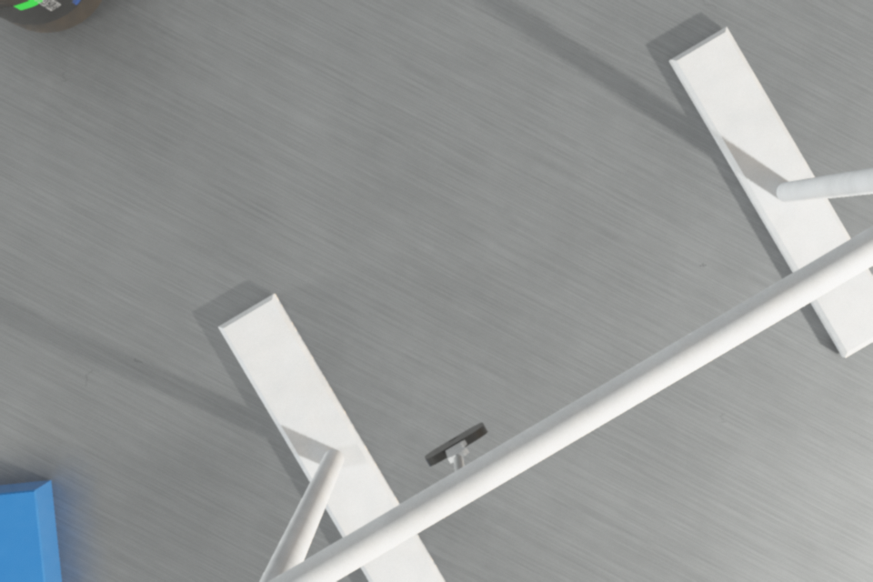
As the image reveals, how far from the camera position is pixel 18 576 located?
1.011m

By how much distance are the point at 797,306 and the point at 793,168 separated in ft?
1.378

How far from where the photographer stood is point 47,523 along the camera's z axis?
40.62 inches

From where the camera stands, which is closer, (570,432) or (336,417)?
(570,432)

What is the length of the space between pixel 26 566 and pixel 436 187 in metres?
0.255

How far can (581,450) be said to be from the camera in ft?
3.452

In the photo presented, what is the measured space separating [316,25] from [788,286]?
1.529 ft

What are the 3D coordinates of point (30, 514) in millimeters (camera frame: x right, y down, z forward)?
(-183, 100, 1011)

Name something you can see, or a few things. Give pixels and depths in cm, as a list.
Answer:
- key (456, 445): 73.9 cm

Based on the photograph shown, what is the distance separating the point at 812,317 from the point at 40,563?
0.373 m

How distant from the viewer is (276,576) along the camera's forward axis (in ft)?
2.069

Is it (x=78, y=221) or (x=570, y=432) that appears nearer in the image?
(x=570, y=432)

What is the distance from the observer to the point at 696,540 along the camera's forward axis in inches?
41.47

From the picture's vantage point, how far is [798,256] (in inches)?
40.88

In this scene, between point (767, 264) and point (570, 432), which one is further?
point (767, 264)

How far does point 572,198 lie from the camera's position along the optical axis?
1050 millimetres

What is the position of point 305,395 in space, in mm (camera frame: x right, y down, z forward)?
(-61, 48, 1040)

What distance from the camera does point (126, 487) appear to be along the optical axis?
3.453ft
